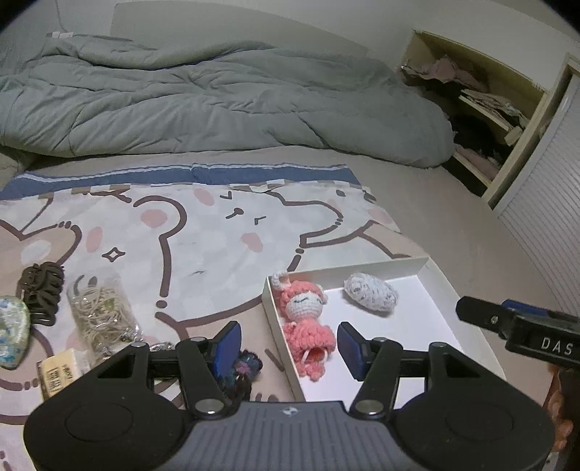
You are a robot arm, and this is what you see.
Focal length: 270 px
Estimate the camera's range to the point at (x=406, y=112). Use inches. 35.6 inches
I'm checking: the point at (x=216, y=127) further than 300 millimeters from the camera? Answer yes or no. yes
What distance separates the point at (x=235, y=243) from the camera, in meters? 0.419 meters
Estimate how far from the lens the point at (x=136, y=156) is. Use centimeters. 52.7 centimeters
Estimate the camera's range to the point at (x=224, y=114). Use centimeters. 60.1 centimeters
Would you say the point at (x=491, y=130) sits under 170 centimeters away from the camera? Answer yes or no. yes
